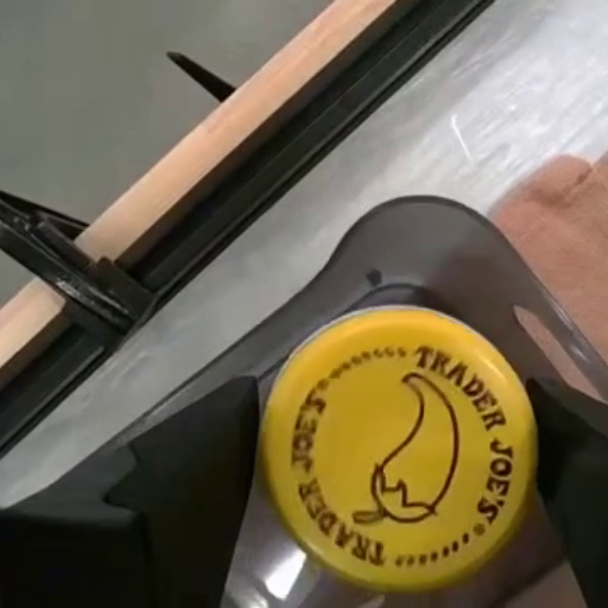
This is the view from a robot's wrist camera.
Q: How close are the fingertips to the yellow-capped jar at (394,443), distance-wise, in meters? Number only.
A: 0.019
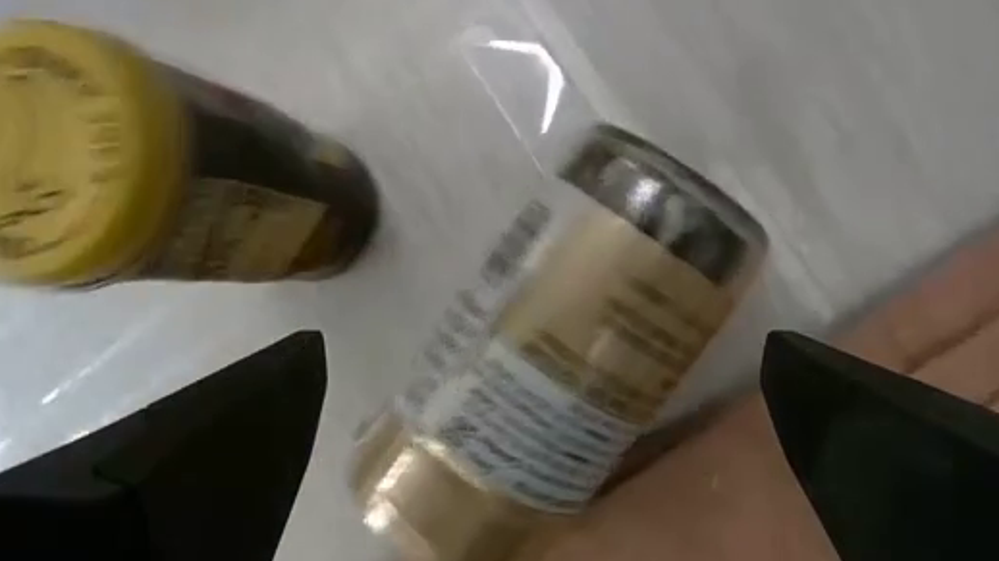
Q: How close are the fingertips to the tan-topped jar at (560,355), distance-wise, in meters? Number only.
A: 0.024
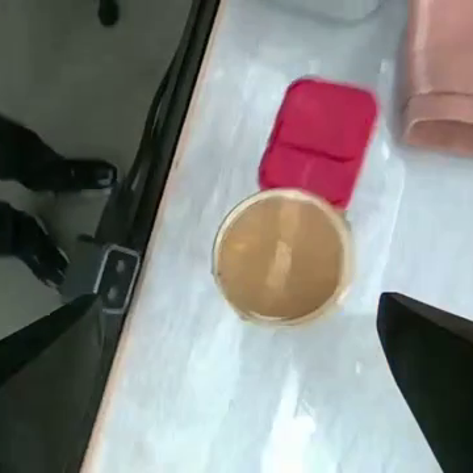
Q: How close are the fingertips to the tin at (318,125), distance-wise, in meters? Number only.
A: 0.137
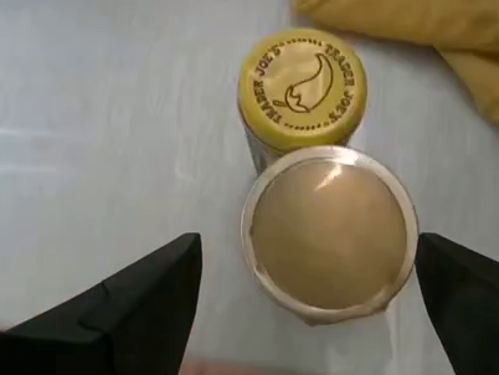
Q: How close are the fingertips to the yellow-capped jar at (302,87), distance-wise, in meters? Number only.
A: 0.065
